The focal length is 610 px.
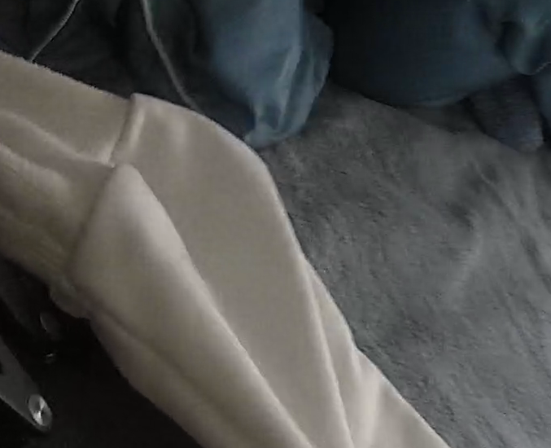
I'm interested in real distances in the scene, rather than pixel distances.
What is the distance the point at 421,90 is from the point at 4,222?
266 mm

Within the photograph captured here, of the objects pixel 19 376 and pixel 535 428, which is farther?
pixel 535 428

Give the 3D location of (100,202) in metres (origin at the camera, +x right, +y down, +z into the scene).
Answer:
(-0.038, -0.006, 0.128)

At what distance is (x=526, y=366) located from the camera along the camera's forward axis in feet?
1.008

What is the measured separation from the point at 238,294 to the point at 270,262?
11mm

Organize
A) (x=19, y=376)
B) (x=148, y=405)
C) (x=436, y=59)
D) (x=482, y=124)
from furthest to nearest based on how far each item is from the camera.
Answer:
1. (x=482, y=124)
2. (x=436, y=59)
3. (x=148, y=405)
4. (x=19, y=376)

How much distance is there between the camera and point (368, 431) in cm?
15.7

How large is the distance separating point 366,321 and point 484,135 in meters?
0.278

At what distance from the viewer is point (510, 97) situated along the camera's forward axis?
41.4cm

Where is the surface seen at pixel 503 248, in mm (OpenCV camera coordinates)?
(146, 12, 373)

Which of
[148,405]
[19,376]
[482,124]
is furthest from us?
[482,124]

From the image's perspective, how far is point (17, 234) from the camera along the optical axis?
13.2cm

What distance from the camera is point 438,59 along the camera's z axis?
0.317 meters

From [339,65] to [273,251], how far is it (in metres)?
0.219

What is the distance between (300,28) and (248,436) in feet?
0.687

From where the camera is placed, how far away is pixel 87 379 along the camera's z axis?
0.158 m

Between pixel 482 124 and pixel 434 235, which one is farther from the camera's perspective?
pixel 482 124

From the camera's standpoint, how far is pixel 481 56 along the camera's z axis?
12.39 inches

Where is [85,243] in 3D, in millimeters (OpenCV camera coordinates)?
(-41, 3, 126)

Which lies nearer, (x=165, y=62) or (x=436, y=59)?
(x=165, y=62)

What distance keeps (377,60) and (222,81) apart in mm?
128

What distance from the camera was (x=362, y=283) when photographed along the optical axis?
0.853 feet

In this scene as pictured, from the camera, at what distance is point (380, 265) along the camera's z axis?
277 mm
